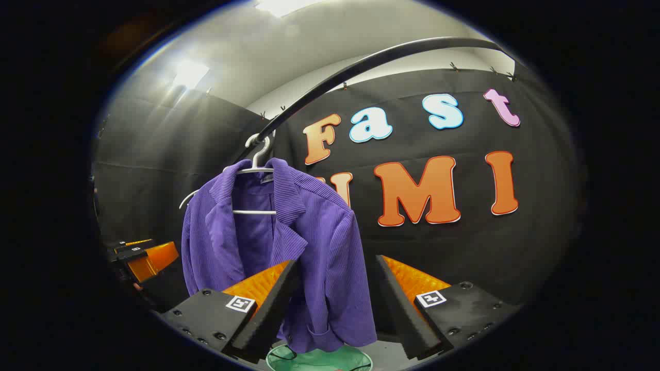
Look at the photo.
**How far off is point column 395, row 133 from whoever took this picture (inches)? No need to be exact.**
31 inches

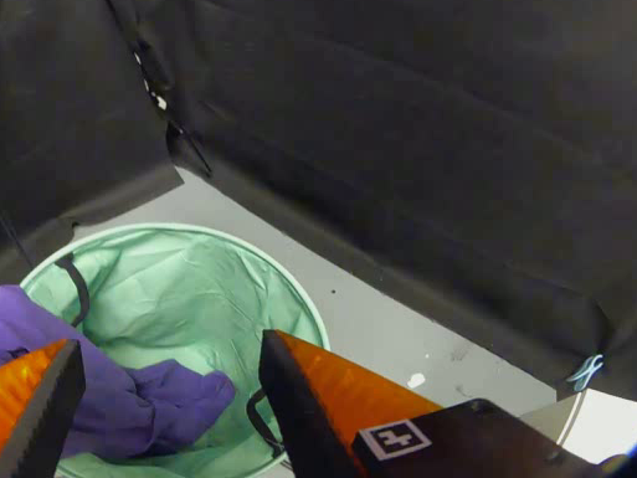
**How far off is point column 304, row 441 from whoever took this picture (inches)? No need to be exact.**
4 inches

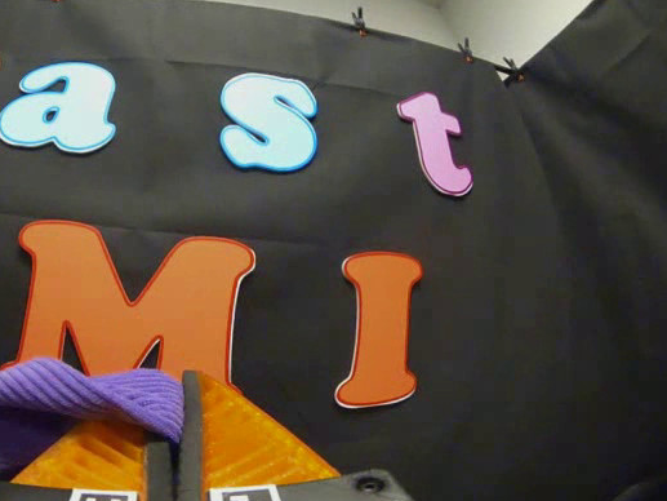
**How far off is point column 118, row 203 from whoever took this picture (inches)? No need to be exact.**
25 inches

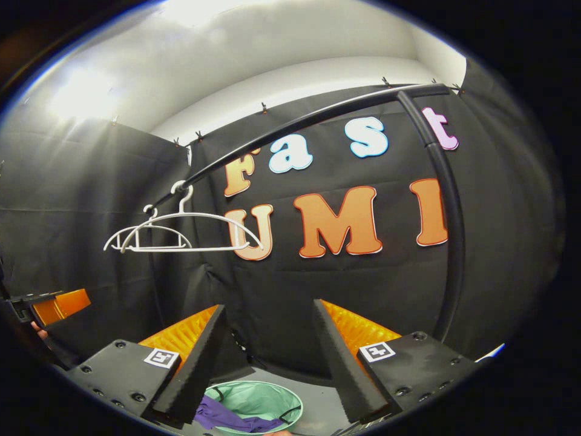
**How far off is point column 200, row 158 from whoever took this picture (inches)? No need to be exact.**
55 inches

